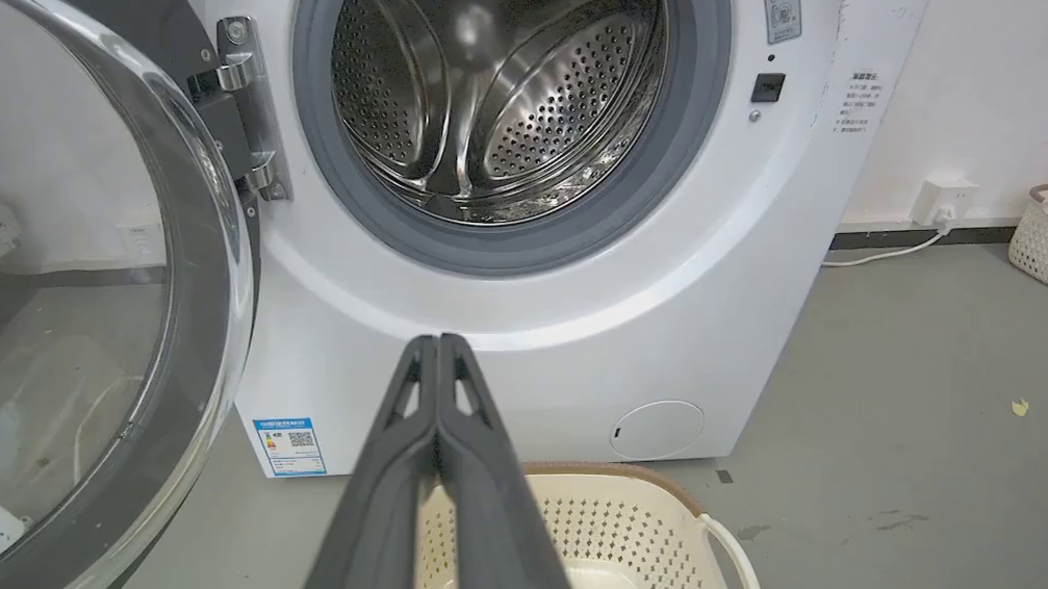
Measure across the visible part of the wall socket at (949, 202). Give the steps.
Real size ≈ 11.5 cm
Endpoints: (914, 202), (972, 202)
Size in the image = 972 − 914 = 58 px
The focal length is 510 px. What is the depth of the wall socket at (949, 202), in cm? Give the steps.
Distance from the camera = focal length × real size / size in the image = 510 × 11.5 / 58 = 101.1 cm
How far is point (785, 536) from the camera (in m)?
0.599
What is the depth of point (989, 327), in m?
0.863
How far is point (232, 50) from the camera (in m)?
0.370
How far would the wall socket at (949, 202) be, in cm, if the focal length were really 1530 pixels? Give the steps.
Distance from the camera = focal length × real size / size in the image = 1530 × 11.5 / 58 = 303.4 cm
